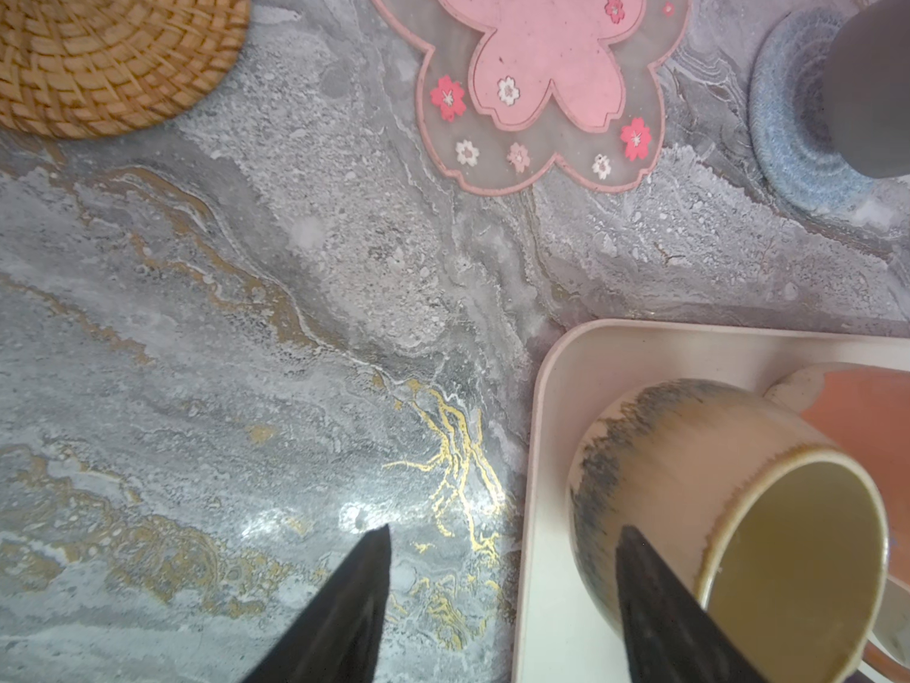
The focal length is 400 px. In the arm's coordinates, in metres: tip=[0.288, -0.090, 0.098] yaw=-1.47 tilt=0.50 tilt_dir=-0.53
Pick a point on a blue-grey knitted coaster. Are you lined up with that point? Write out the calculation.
Blue-grey knitted coaster: at (808, 172)
Where the gripper would land: (437, 427)
Gap right in the picture ≈ 0.208 m
Gap up in the picture ≈ 0.118 m
Picture right, in the arm's axes = (cos(yaw), sin(yaw)) = (cos(-1.47), sin(-1.47)) = (0.101, -0.995)
Picture up, in the arm's axes = (-sin(yaw), cos(yaw)) = (0.995, 0.101)
Move = gap right × picture right + gap up × picture up = 0.208 × (0.101, -0.995) + 0.118 × (0.995, 0.101) = (0.138, -0.195) m
Target = tip + move = (0.288, -0.090) + (0.138, -0.195) = (0.426, -0.285) m
Length of the move = √(0.138² + (-0.195)²) = 0.239 m
Lined up (within 0.02 m)? 0.239 ≥ 0.02, so no
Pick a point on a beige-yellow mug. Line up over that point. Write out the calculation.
Beige-yellow mug: at (728, 449)
Where the gripper would land: (437, 427)
Gap right in the picture ≈ 0.078 m
Gap up in the picture ≈ 0.011 m, ignoring height (the point only appears below the landing spot because of the viewpoint)
Picture right, in the arm's axes = (cos(yaw), sin(yaw)) = (cos(-1.47), sin(-1.47)) = (0.101, -0.995)
Picture up, in the arm's axes = (-sin(yaw), cos(yaw)) = (0.995, 0.101)
Move = gap right × picture right + gap up × picture up = 0.078 × (0.101, -0.995) + 0.011 × (0.995, 0.101) = (0.019, -0.076) m
Target = tip + move = (0.288, -0.090) + (0.019, -0.076) = (0.307, -0.166) m
Length of the move = √(0.019² + (-0.076)²) = 0.078 m
Lined up before the move (within 0.02 m)? 0.078 ≥ 0.02, so no
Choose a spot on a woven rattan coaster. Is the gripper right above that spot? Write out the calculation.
Woven rattan coaster: at (68, 51)
Where the gripper would land: (437, 427)
Gap right in the picture ≈ -0.117 m
Gap up in the picture ≈ 0.128 m
Picture right, in the arm's axes = (cos(yaw), sin(yaw)) = (cos(-1.47), sin(-1.47)) = (0.101, -0.995)
Picture up, in the arm's axes = (-sin(yaw), cos(yaw)) = (0.995, 0.101)
Move = gap right × picture right + gap up × picture up = -0.117 × (0.101, -0.995) + 0.128 × (0.995, 0.101) = (0.116, 0.129) m
Target = tip + move = (0.288, -0.090) + (0.116, 0.129) = (0.404, 0.039) m
Length of the move = √(0.116² + 0.129²) = 0.173 m
Lined up (within 0.02 m)? 0.173 ≥ 0.02, so no
